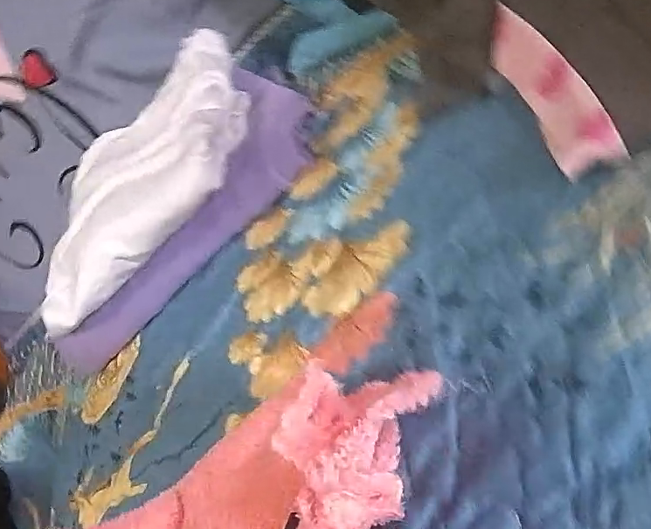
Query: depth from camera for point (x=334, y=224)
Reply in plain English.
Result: Point (x=334, y=224) lies at roughly 37.2 cm from the camera.
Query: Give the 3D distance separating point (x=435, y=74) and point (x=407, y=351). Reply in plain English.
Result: Measured point to point, point (x=435, y=74) and point (x=407, y=351) are 19.1 cm apart.
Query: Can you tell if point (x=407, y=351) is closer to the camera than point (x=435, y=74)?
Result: yes
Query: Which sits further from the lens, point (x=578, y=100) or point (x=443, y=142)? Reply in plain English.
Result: When point (x=443, y=142) and point (x=578, y=100) are compared by camera distance, the farther is point (x=443, y=142).
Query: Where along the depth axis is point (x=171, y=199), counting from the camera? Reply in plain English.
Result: The distance between the lens and point (x=171, y=199) is 39.9 cm.
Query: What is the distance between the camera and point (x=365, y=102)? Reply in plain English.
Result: The depth of point (x=365, y=102) is 43.2 cm.
